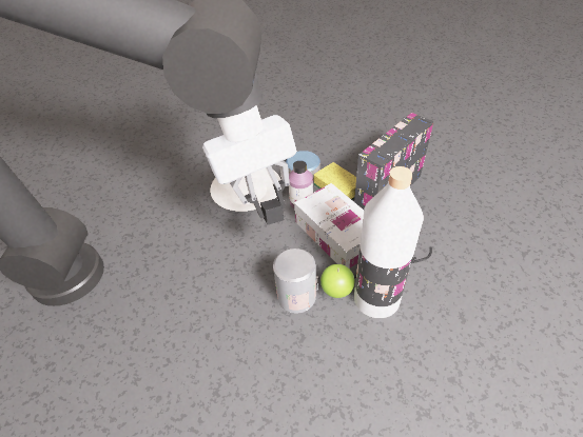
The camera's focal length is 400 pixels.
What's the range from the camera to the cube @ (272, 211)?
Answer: About 657 millimetres
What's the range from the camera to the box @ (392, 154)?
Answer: About 810 millimetres
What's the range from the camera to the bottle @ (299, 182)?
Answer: About 881 millimetres
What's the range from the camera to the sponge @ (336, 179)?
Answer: About 954 millimetres
